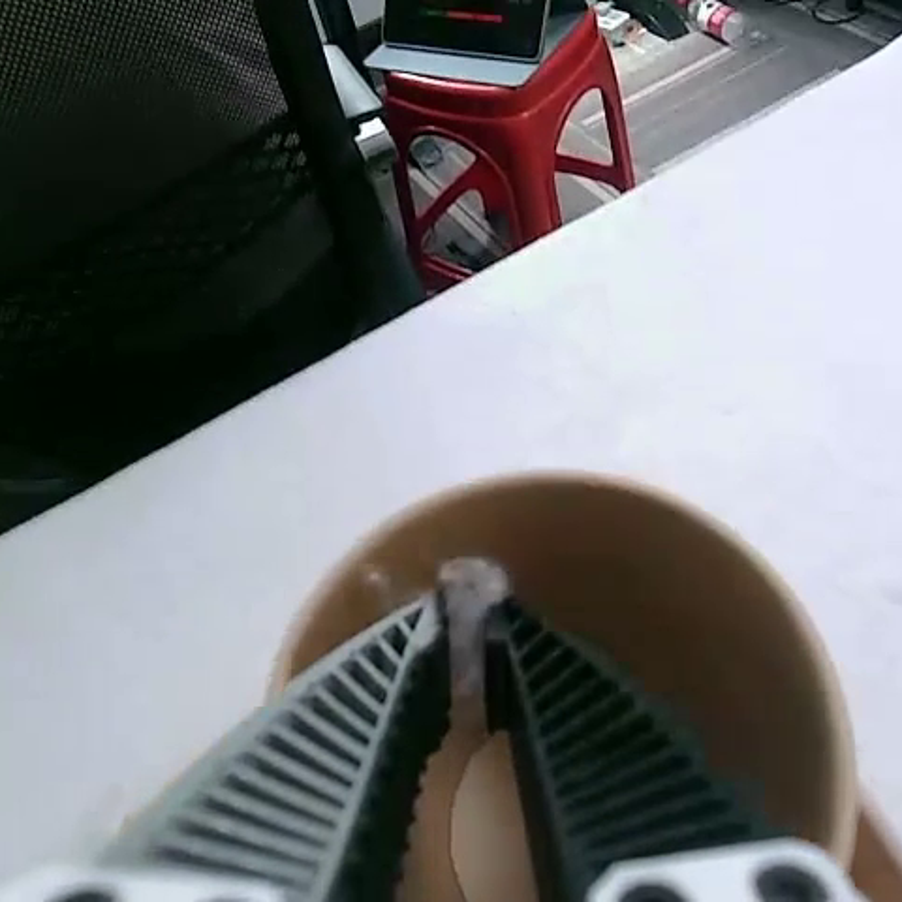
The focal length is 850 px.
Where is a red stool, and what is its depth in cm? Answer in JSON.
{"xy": [508, 126], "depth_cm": 107.8}
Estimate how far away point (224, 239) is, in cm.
66.0
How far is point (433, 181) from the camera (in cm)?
154.7
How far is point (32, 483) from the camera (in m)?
0.702
